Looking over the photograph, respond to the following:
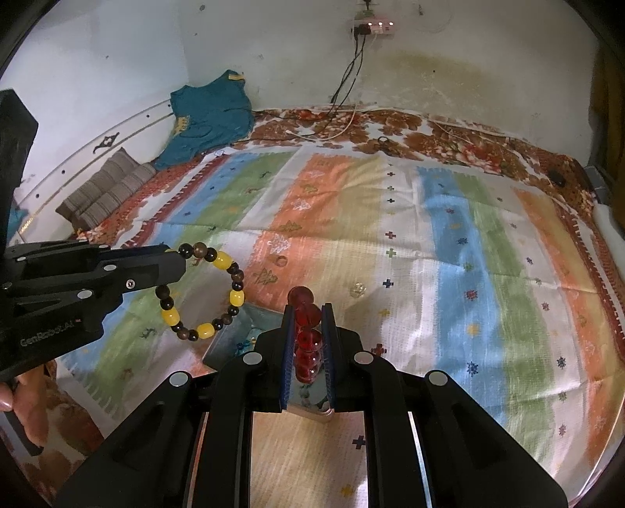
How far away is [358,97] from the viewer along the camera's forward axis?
2.794ft

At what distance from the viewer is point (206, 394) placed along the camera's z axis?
0.207 ft

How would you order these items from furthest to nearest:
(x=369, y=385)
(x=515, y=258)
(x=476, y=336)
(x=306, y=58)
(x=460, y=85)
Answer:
(x=306, y=58)
(x=460, y=85)
(x=515, y=258)
(x=476, y=336)
(x=369, y=385)

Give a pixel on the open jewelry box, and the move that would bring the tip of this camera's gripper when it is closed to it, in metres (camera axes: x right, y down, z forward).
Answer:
(234, 333), offset (-0.094, 0.056, 0.138)

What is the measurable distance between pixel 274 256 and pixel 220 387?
0.35 m

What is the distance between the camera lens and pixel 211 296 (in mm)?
348

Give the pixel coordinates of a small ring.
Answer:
(280, 261)

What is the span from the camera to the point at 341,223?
452 millimetres

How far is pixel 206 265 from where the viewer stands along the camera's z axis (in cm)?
39.8

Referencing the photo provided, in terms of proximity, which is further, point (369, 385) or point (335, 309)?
point (335, 309)

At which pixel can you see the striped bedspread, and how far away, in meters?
(450, 242), 0.395 meters

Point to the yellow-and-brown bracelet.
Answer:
(202, 291)

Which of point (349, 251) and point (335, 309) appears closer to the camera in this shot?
point (335, 309)

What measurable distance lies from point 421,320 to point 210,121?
3.373 feet

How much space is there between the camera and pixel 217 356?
9.28 inches

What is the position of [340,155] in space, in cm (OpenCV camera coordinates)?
(8.5, -29.8, 67.2)

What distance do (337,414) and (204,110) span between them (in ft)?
3.85

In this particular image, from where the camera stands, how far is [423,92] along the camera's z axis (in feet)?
2.40

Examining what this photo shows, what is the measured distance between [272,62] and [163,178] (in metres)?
0.71

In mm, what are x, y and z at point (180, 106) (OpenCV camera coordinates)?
(-652, -739, 889)

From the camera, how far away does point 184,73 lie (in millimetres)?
886
